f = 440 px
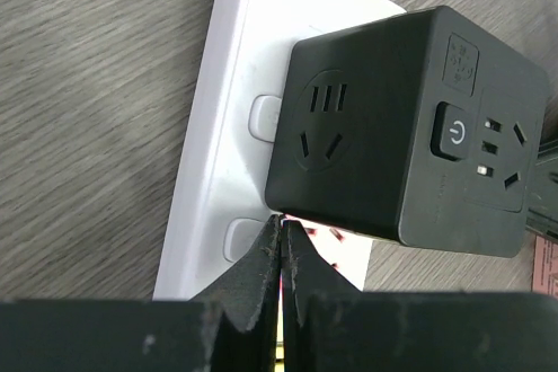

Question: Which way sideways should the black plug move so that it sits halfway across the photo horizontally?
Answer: left

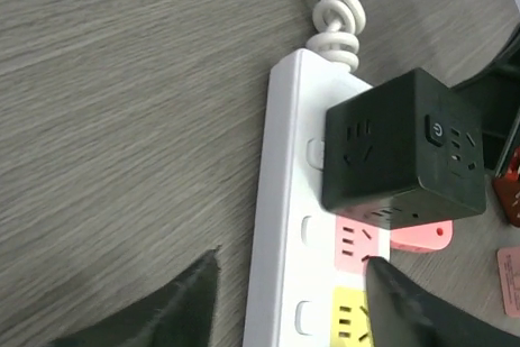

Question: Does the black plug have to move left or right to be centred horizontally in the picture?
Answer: left

